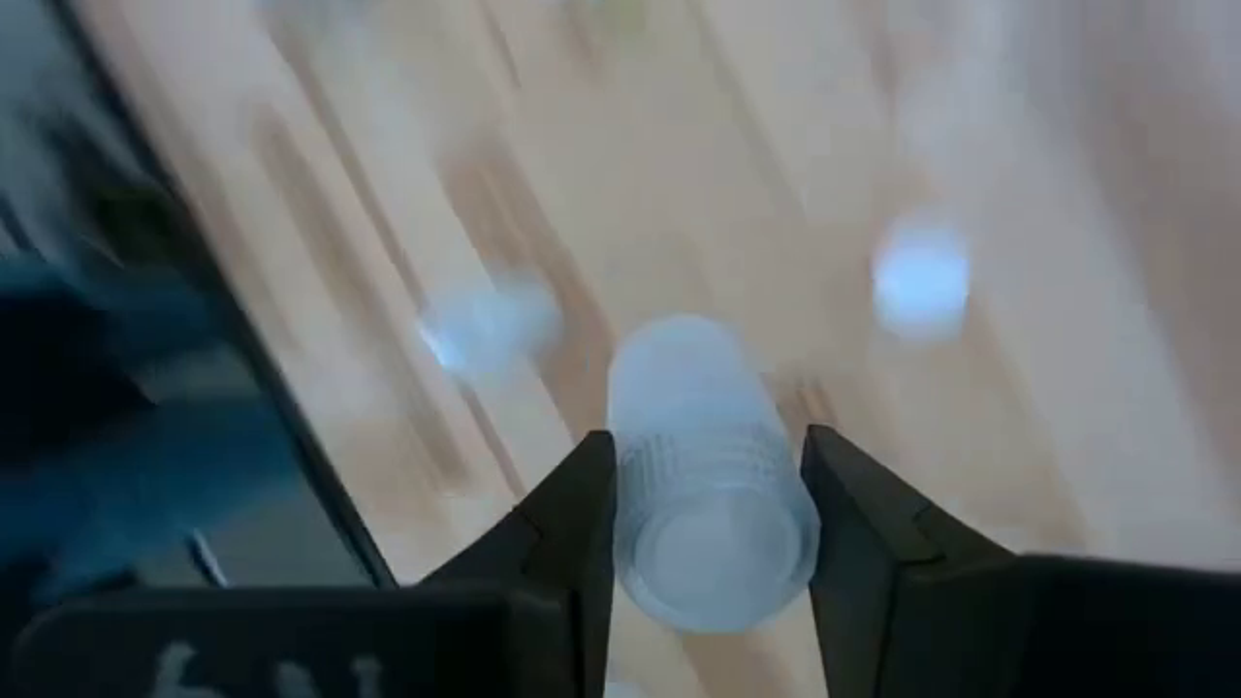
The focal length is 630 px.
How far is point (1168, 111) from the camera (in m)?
0.205
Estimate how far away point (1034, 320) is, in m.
0.229
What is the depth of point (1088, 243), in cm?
21.9
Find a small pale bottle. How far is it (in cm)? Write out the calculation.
Pixel: (710, 508)
Edge pixels: (619, 478), (798, 471)
Size in pixels = √((798 − 619)² + (478 − 471)²) = 179 px
True size ≈ 2.5 cm
Depth = focal length × true size / size in pixels = 630 × 2.5 / 179 = 8.8 cm
